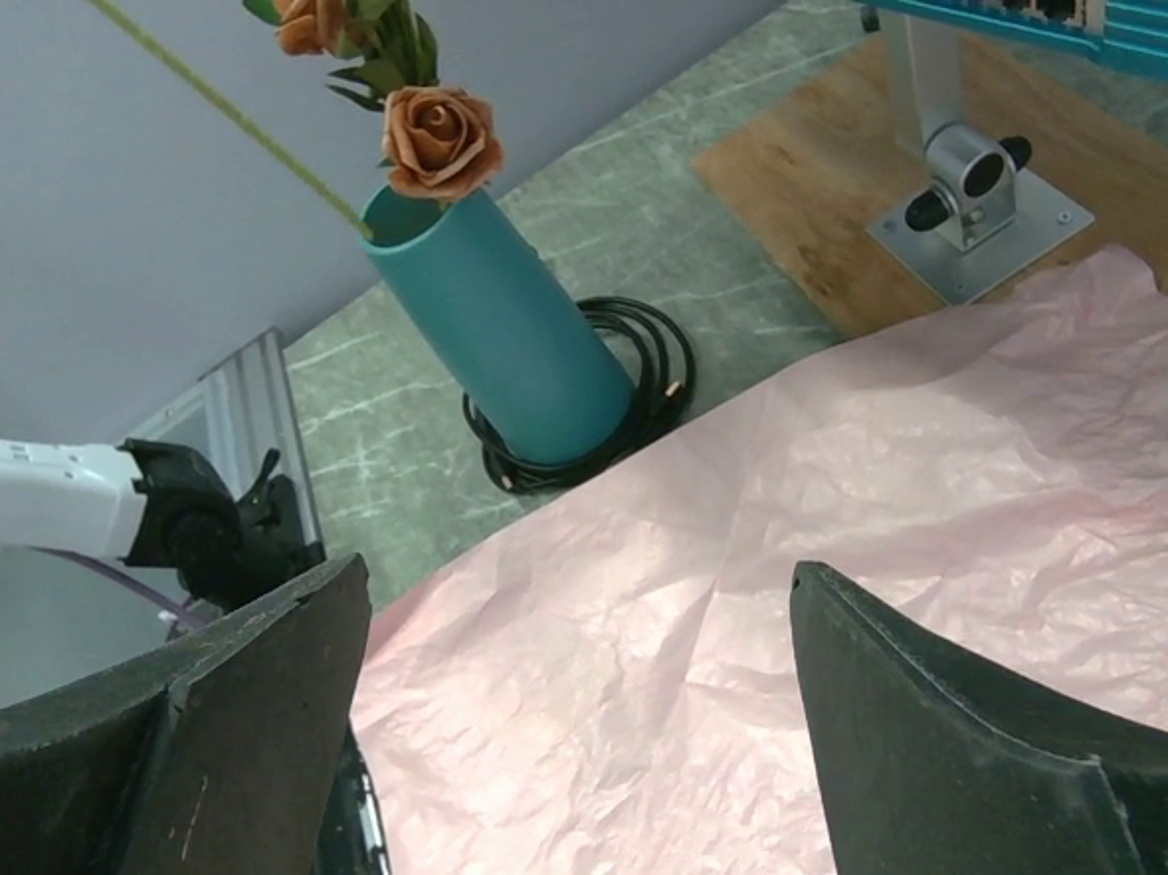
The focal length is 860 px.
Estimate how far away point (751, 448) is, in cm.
52.5
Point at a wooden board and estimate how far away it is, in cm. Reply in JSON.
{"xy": [810, 169], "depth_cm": 64.6}
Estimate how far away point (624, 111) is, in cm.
81.5
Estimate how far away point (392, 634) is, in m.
0.557
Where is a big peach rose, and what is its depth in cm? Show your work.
Position in the image: (442, 149)
Endpoints: (383, 144), (499, 144)
Apparent span = 499 - 383 = 116 px
Real span ≈ 4.7 cm
Distance = focal length × real span / apparent span = 860 × 4.7 / 116 = 34.8 cm
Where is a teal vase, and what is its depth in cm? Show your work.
Position in the image: (507, 331)
Endpoints: (438, 357), (550, 272)
Apparent span = √((550 - 438)² + (357 - 272)²) = 141 px
Real span ≈ 8.4 cm
Distance = focal length × real span / apparent span = 860 × 8.4 / 141 = 51.2 cm
